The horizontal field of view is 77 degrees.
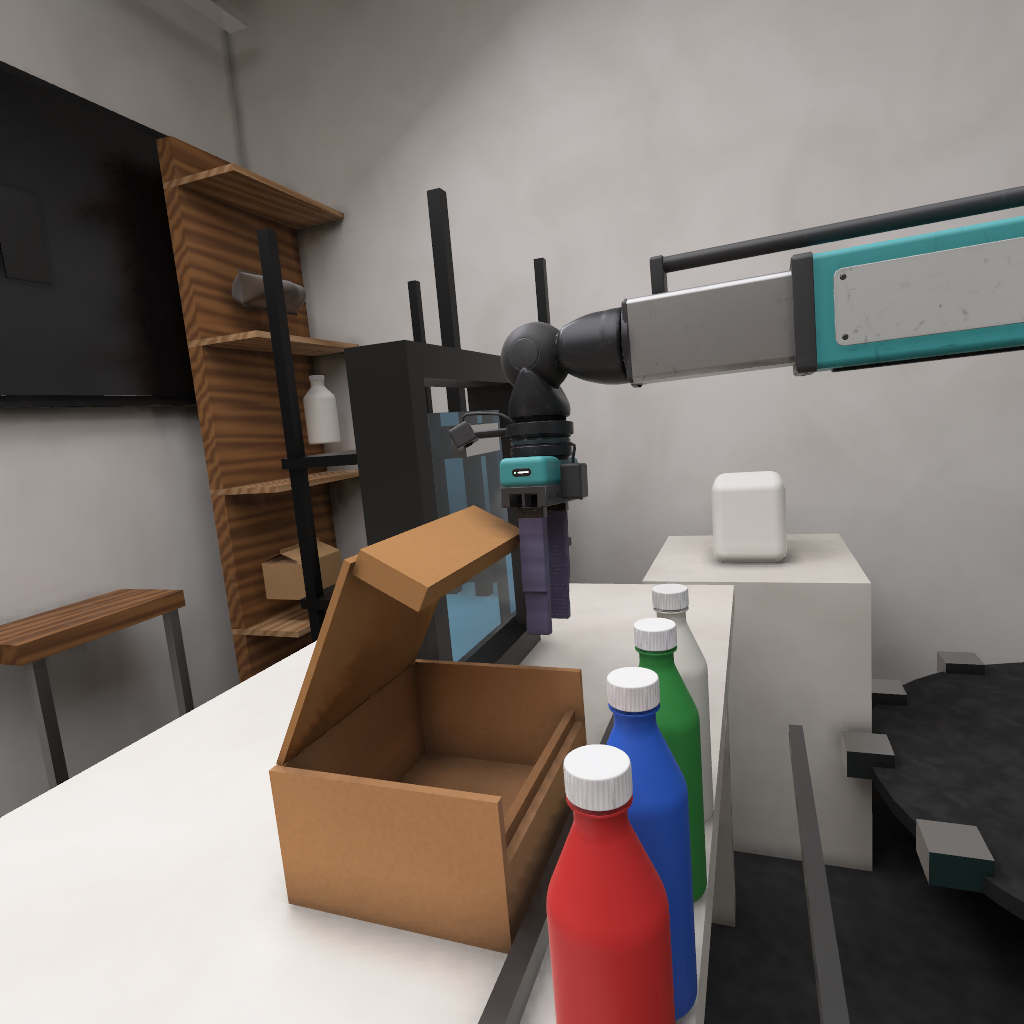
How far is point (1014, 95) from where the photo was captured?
1.749m

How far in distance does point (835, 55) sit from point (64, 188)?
228.3cm

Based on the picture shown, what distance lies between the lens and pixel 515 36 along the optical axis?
7.125 feet

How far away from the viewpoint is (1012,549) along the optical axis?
1.924 metres

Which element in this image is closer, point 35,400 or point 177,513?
point 35,400

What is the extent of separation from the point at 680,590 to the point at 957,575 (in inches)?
73.89

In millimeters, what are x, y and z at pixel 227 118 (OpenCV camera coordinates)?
(-1132, -1566, 2548)

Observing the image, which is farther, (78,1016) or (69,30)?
(69,30)

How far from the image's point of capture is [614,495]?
231.5 cm

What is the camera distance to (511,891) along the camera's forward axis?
0.468 meters

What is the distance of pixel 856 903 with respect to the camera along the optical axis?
1419 mm

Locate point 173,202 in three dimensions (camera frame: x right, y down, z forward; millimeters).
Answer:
(-1092, -998, 2065)

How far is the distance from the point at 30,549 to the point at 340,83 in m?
1.961

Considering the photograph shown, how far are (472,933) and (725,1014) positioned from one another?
103.7 centimetres

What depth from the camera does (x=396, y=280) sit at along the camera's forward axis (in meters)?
2.470

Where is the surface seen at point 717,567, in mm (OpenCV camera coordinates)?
(531, 143, 1653)

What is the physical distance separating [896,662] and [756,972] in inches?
47.11

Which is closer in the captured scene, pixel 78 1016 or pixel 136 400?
pixel 78 1016

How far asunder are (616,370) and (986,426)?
183.8 centimetres

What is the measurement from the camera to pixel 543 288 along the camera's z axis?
1964 mm

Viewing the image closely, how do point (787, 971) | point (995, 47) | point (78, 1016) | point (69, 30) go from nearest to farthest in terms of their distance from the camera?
point (78, 1016), point (787, 971), point (995, 47), point (69, 30)

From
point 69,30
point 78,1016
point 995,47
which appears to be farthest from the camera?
point 69,30

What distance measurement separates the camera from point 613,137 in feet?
6.948
